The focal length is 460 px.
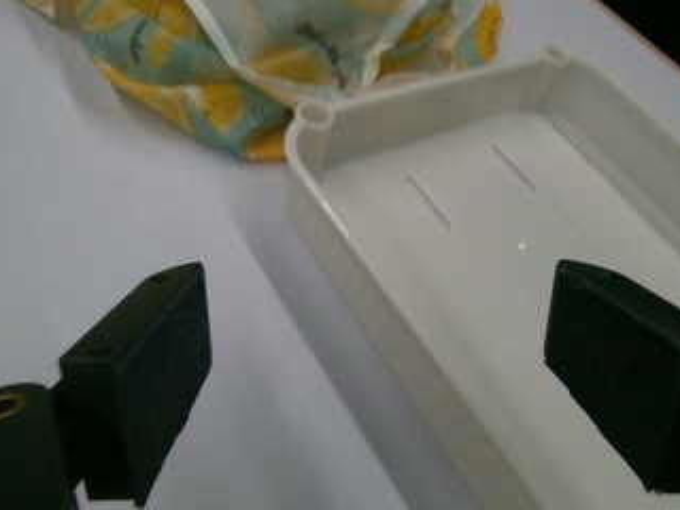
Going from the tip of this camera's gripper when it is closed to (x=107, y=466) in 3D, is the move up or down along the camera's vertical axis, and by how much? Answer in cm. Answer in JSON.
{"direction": "down", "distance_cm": 2.3}

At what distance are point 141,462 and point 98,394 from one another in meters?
0.013

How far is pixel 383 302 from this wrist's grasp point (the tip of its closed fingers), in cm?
5.1

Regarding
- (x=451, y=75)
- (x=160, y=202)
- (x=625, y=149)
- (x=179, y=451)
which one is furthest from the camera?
(x=625, y=149)

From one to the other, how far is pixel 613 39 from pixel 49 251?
0.435m

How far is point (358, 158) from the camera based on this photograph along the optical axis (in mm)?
234

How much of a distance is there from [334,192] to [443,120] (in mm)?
79

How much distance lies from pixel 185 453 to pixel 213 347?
37mm

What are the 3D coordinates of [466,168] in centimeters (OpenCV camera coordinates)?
(6.9, -4.7, 25.1)

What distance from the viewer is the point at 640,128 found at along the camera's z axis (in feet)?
0.852

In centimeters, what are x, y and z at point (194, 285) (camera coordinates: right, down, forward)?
(-2.7, 0.6, 8.7)

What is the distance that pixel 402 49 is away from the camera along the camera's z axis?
0.808ft

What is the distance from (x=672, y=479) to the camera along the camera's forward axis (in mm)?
68

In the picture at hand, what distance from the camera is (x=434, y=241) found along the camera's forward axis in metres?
0.220

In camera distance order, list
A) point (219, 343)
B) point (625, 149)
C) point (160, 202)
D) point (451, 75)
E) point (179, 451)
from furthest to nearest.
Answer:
1. point (625, 149)
2. point (451, 75)
3. point (160, 202)
4. point (219, 343)
5. point (179, 451)

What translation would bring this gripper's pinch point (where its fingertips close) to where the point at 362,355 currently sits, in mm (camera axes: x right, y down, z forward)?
(0, 33, 71)

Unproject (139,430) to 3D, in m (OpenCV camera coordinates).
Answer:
(-0.029, 0.026, 0.067)

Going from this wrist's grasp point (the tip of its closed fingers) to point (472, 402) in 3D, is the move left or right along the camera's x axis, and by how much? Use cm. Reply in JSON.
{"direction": "right", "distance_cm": 3.2}

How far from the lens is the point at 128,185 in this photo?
7.84 inches

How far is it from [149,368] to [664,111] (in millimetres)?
400

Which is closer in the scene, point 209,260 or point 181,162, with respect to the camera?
point 209,260

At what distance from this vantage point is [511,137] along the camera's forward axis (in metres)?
0.274

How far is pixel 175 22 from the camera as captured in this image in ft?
0.650

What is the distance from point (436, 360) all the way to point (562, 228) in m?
0.141

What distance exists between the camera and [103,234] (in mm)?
184

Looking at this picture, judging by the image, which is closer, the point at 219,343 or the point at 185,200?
the point at 219,343

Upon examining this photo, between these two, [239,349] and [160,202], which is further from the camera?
[160,202]
